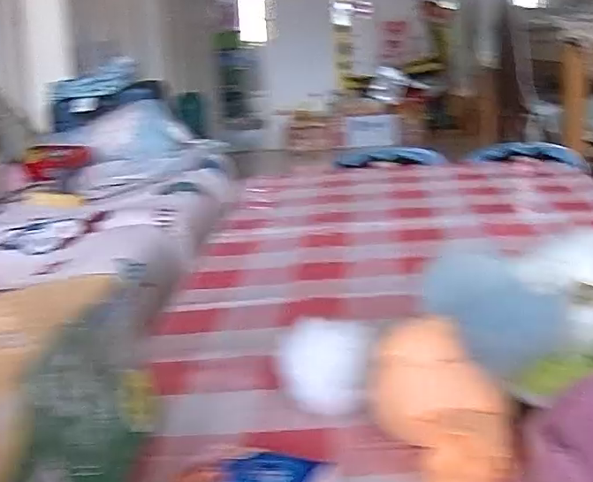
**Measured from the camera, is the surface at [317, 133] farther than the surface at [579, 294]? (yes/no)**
Yes

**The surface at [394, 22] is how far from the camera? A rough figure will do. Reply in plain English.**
The surface at [394, 22] is at a depth of 398 cm.

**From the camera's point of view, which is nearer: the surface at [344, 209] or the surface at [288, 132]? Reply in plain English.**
Depth-wise, of the surface at [344, 209] and the surface at [288, 132], the nearer is the surface at [344, 209].

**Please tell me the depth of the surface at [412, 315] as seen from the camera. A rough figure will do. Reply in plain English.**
The estimated depth of the surface at [412, 315] from the camera is 49 cm.

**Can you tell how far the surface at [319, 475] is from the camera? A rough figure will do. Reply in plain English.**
The surface at [319, 475] sits 29 cm from the camera.

